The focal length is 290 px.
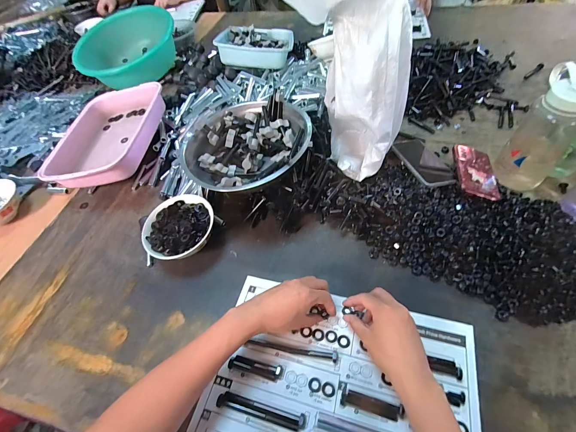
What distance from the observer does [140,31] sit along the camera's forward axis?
1097 mm

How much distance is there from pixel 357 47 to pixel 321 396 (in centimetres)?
54.8

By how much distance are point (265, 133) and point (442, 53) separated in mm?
572

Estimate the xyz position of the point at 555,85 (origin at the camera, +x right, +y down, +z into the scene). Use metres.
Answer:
(0.445, -0.217, 0.478)

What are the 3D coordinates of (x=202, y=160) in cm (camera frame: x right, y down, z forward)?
(-17.5, -11.4, 58.6)

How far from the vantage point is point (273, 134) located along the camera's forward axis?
595mm

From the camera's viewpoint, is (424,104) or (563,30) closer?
(424,104)

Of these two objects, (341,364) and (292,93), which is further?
(292,93)

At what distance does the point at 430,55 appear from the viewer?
2.550 feet

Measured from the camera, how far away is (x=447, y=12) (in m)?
1.117

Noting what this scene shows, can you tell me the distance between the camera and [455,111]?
0.758 m

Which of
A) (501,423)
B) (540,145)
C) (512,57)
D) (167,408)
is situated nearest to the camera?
(167,408)

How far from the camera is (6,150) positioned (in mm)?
793

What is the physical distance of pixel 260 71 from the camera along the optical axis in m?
0.899

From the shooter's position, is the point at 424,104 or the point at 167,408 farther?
the point at 424,104

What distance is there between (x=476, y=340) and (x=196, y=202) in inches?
21.49

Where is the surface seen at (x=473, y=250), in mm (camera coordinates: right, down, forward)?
(306, 56, 472)

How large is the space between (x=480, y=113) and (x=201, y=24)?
118.5 centimetres

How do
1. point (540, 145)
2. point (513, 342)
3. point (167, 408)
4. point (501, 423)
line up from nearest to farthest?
point (167, 408), point (501, 423), point (513, 342), point (540, 145)

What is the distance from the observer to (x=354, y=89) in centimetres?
51.0

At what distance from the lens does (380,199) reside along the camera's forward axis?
0.556 meters

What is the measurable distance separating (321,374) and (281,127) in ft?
1.523

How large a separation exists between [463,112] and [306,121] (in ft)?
1.580
